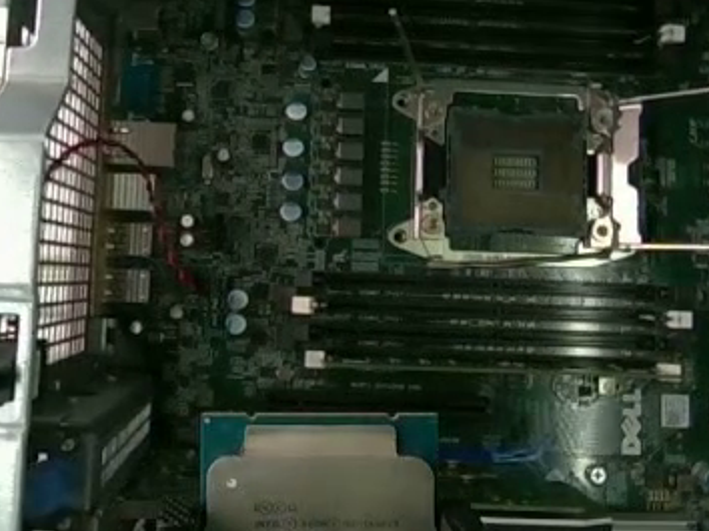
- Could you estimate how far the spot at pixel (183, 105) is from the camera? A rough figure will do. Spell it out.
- Thirty-two centimetres.
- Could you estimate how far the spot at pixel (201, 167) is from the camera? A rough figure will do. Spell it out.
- Thirty-two centimetres.
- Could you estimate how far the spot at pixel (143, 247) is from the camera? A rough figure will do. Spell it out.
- Thirty centimetres.
